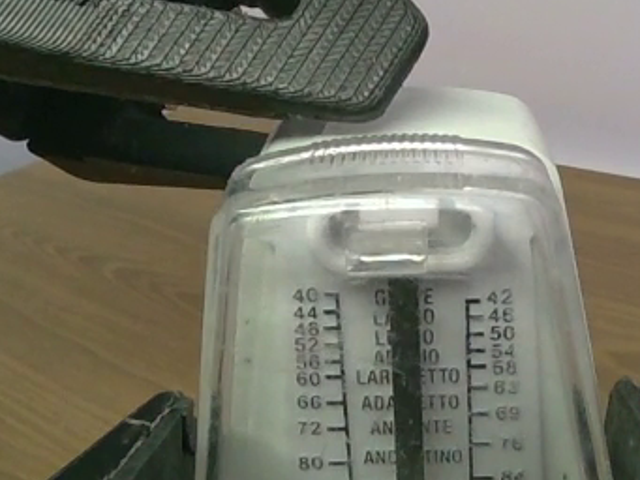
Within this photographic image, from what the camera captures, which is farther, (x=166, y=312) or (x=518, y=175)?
(x=166, y=312)

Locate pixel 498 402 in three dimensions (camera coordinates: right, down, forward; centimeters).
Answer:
(2.1, 1.9, 8.6)

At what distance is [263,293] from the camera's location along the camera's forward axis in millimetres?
90

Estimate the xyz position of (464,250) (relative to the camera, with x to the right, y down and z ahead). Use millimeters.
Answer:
(17, 1, 85)

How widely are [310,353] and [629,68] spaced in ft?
1.740

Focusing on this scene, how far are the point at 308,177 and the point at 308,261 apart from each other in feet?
0.035

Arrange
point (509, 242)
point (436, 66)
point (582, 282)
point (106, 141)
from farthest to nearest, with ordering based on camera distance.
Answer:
point (436, 66), point (582, 282), point (106, 141), point (509, 242)

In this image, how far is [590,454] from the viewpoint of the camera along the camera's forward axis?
8.7cm

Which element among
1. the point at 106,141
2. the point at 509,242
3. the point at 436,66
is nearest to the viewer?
the point at 509,242

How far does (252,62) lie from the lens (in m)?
0.087

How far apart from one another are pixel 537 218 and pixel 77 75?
58mm

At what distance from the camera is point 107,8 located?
8.8 centimetres

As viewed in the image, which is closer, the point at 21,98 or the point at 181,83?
the point at 181,83

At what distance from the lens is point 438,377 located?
0.283ft

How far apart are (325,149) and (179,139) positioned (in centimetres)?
5.4

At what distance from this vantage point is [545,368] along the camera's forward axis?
0.086m

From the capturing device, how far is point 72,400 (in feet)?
1.231

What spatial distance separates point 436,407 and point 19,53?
65mm

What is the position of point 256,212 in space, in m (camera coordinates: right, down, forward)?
(-0.008, -0.003, 0.091)

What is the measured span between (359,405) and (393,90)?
3.8cm

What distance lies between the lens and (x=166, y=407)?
0.301ft

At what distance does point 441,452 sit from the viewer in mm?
86
